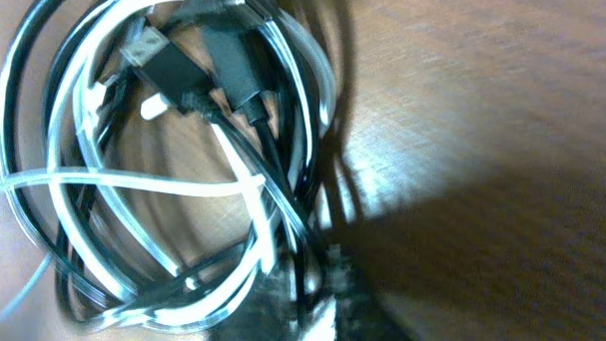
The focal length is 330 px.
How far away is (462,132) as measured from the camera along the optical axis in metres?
0.08

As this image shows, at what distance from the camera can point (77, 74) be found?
141mm

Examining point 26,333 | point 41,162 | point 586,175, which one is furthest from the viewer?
point 26,333

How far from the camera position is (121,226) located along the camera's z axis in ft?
0.47

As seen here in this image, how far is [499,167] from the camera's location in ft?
0.24

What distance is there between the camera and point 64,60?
0.14 meters

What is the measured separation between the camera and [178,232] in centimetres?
13.0

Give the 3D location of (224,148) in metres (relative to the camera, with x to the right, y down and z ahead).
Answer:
(-0.027, -0.008, 0.109)

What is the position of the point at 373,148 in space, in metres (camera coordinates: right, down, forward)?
(0.019, -0.006, 0.088)

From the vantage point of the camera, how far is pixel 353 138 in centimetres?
9.1

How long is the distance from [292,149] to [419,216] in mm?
42

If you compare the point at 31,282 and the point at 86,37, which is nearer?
the point at 86,37

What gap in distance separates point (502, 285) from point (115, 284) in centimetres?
14.5

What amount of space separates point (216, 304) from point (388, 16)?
0.355 feet

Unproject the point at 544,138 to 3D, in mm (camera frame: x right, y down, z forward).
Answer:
(53, -7, 70)

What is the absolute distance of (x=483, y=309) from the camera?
78 mm

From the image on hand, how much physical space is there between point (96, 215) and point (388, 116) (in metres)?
0.14

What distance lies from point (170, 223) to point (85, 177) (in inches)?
1.81

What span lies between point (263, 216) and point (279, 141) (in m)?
0.03

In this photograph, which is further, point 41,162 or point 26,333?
point 26,333

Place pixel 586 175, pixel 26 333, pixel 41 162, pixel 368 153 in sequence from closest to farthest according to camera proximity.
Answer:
pixel 586 175 → pixel 368 153 → pixel 41 162 → pixel 26 333

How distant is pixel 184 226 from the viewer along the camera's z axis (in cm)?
12.8
